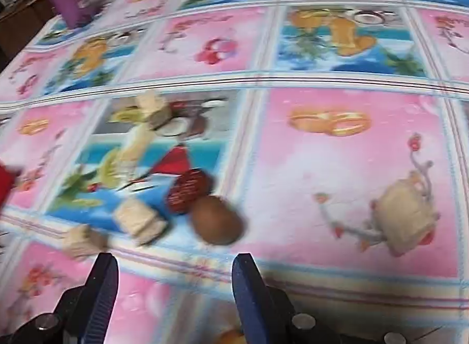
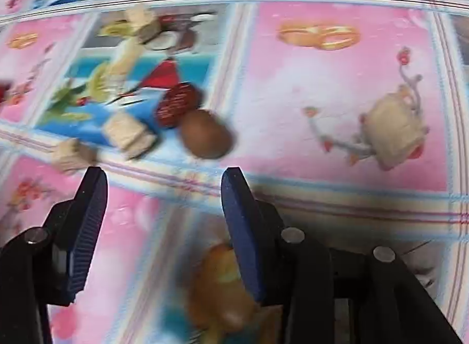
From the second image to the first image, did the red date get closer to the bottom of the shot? yes
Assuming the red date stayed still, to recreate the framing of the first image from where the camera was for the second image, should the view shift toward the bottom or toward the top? toward the top
